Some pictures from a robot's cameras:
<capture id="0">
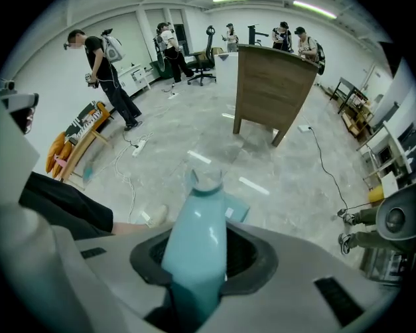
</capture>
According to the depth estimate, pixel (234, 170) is 80.7 cm from the camera.
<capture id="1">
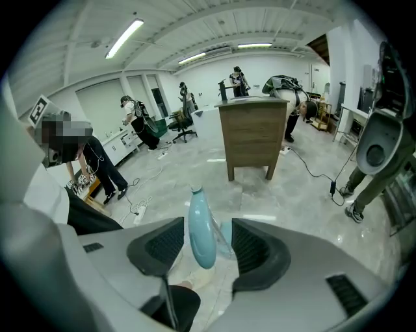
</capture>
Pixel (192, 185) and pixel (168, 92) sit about 461.2 cm from each other.
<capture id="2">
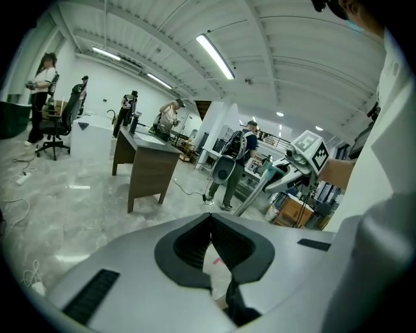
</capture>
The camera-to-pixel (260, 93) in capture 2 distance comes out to 218.1 cm.
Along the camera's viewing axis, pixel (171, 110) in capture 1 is 393.3 cm out.
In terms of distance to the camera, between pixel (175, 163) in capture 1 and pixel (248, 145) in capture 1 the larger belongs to pixel (175, 163) in capture 1.
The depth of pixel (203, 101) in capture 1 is 423.1 cm.
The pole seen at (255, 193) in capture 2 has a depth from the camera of 24.3 cm.
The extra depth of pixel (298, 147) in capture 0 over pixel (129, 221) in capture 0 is 15.7 cm.
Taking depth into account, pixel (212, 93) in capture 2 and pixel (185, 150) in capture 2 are 250.0 cm apart.
